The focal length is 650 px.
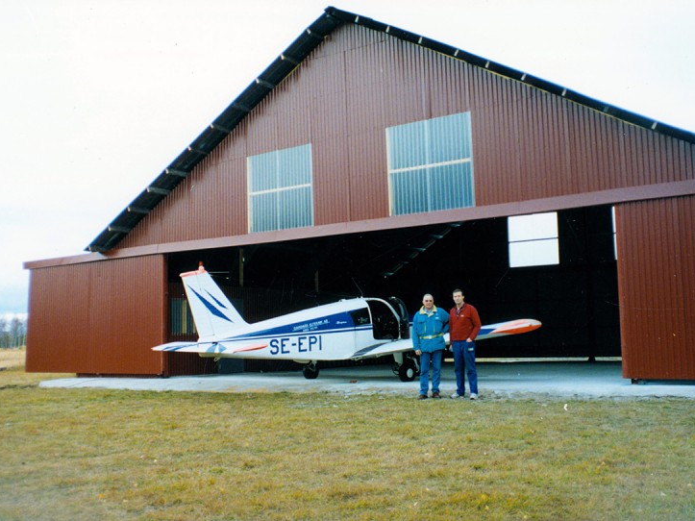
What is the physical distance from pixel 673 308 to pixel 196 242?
11153 mm

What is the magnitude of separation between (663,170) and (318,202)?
7.20m

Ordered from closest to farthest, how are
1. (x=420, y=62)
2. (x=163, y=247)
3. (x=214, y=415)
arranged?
(x=214, y=415) < (x=420, y=62) < (x=163, y=247)

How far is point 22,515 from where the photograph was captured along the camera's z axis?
4939 millimetres

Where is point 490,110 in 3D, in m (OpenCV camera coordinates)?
(2.93, -3.08, 13.39)

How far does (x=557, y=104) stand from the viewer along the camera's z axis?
1273cm

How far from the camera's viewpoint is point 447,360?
104 feet

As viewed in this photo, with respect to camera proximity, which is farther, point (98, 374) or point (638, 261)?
point (98, 374)

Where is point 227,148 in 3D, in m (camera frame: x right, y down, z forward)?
(-3.14, -2.93, 17.01)

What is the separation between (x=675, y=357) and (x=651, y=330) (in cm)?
59

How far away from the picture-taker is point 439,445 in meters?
7.04

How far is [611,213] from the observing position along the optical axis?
90.7ft

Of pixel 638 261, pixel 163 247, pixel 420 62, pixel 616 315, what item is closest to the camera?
pixel 638 261

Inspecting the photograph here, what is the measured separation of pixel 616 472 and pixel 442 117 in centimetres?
956

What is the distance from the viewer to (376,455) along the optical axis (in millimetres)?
6714

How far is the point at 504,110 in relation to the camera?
43.5 ft

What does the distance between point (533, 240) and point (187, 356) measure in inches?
643

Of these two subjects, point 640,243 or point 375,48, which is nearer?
point 640,243

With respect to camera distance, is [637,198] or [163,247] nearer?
[637,198]

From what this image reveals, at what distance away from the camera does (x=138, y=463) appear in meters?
6.70

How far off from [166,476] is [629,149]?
9861 millimetres

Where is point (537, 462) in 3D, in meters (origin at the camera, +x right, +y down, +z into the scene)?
(1.77, 1.88, 6.11)

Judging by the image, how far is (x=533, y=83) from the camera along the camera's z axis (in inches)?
506
